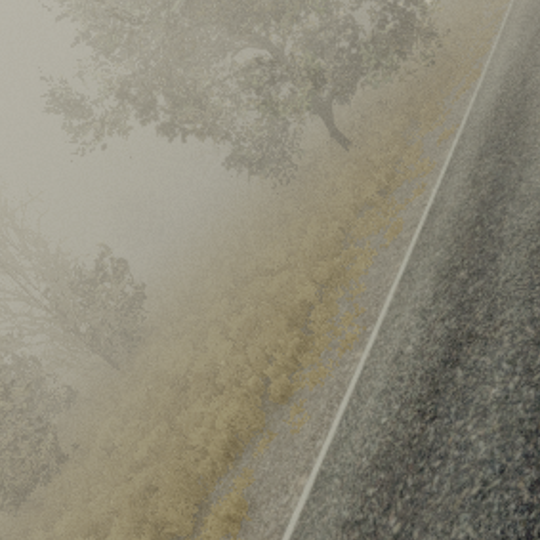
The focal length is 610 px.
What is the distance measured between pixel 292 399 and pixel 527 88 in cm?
716

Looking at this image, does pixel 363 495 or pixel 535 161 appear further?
pixel 535 161

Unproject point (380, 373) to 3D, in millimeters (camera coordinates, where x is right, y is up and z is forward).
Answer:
(1407, -1205, 7856)

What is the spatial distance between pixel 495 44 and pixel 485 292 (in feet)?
39.8

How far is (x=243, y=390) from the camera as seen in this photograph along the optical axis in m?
11.1

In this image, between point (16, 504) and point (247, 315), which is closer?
point (247, 315)

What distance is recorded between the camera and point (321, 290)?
1275cm

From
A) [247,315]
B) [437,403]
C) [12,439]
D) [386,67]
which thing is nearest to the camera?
[437,403]

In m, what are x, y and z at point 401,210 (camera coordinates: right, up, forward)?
(2.76, 1.27, 12.45)

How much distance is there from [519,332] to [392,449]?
1.73m

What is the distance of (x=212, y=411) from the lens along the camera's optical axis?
11970mm

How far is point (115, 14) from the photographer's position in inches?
572

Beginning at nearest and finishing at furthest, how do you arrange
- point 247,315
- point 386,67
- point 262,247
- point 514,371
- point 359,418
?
point 514,371 < point 359,418 < point 247,315 < point 386,67 < point 262,247

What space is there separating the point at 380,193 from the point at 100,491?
863cm

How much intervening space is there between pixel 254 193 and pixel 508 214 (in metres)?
24.0

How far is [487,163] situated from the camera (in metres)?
9.91

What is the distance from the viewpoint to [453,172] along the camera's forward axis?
11.1 m

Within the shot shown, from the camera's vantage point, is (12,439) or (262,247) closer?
(12,439)

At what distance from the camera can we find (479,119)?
12.1 metres

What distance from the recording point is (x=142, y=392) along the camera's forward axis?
17179 millimetres

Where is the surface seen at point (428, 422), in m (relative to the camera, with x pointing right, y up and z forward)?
(1.58, -1.43, 6.25)

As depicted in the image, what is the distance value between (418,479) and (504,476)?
101 cm
